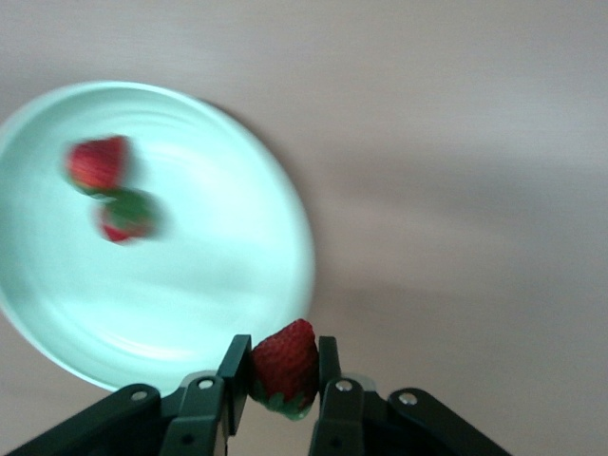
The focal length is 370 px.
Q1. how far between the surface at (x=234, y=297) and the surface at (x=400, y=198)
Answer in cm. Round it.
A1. 13 centimeters.

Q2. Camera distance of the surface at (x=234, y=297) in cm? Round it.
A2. 25 centimeters.

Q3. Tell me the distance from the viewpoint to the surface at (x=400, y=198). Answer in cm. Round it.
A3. 23 centimeters.

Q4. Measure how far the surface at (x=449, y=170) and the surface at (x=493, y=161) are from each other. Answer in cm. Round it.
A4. 3 centimeters.

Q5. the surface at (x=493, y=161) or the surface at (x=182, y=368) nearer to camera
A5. The surface at (x=493, y=161).

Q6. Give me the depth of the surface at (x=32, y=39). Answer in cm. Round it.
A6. 21 centimeters.

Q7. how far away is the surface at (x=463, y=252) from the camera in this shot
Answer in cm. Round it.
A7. 24 centimeters.

